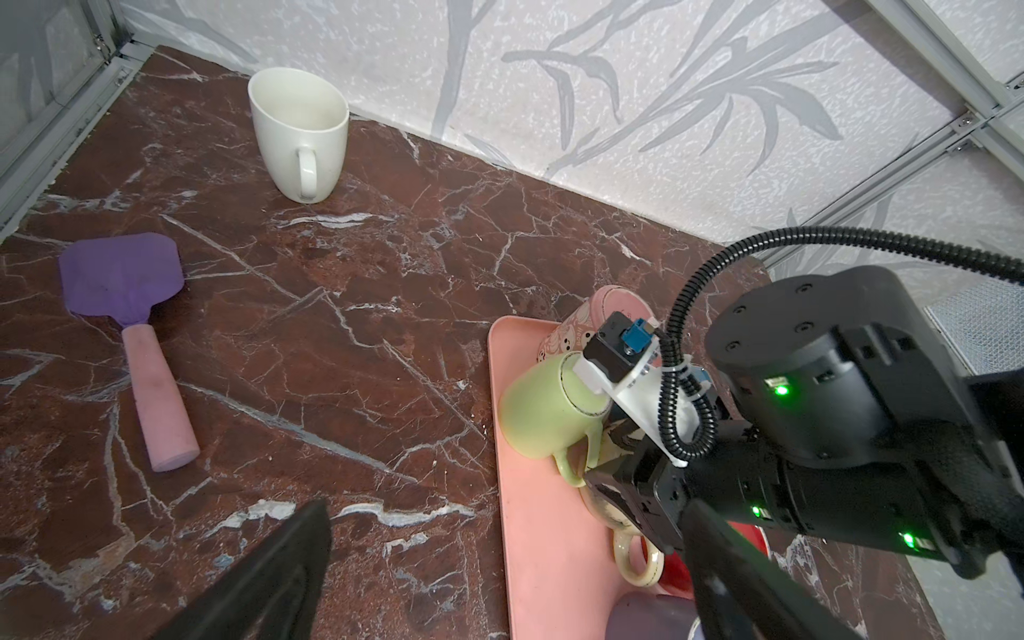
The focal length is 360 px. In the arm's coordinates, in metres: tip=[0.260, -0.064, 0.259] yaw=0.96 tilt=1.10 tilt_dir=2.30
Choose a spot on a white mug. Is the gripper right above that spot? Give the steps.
White mug: at (299, 132)
Where the gripper would land: (376, 560)
Offset right in the picture ≈ -0.137 m
Offset up in the picture ≈ 0.298 m
Picture right, in the arm's axes = (cos(yaw), sin(yaw)) = (cos(0.96), sin(0.96)) = (0.574, 0.819)
Picture up, in the arm's axes = (-sin(yaw), cos(yaw)) = (-0.819, 0.574)
Move = offset right * picture right + offset up * picture up = -0.137 * (0.574, 0.819) + 0.298 * (-0.819, 0.574) = (-0.323, 0.059) m
New position = tip + move = (0.260, -0.064) + (-0.323, 0.059) = (-0.063, -0.005) m
Length of the move = sqrt((-0.323)^2 + 0.059^2) = 0.328 m
Lined up (within 0.02 m)? 0.328 >= 0.02, so no
